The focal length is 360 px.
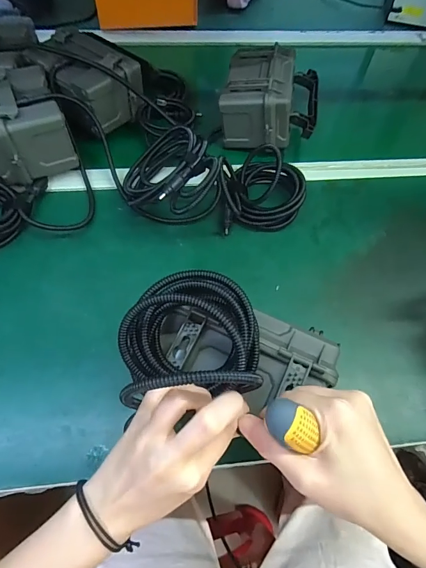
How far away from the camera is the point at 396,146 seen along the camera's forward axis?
3.368ft

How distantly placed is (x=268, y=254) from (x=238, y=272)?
0.054m

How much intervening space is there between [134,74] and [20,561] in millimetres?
623

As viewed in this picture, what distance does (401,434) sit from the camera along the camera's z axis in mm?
394

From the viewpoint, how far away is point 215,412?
0.227 metres

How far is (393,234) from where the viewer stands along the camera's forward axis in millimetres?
542

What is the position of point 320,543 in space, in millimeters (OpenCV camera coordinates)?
(153, 370, 519)

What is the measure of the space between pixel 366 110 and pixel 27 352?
1.047m

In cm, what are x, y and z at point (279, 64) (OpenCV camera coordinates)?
(10.9, -35.7, 59.4)

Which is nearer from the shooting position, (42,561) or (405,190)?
(42,561)

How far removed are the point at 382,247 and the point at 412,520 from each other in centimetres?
37.2

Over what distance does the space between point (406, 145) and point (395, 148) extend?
2.8 centimetres

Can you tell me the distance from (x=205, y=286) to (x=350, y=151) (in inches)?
37.83

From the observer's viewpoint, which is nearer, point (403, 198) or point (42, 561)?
point (42, 561)

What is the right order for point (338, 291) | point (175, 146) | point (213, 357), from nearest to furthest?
point (213, 357) → point (338, 291) → point (175, 146)

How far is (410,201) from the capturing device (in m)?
0.576

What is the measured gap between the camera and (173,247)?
514mm

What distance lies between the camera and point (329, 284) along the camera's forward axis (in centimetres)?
49.3

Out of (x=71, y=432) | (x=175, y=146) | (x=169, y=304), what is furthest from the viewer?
(x=175, y=146)

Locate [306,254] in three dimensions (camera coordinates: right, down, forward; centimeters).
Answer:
(13.3, -4.1, 51.7)

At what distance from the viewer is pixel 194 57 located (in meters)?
0.935

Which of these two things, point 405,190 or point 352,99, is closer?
point 405,190

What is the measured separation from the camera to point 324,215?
1.816 ft
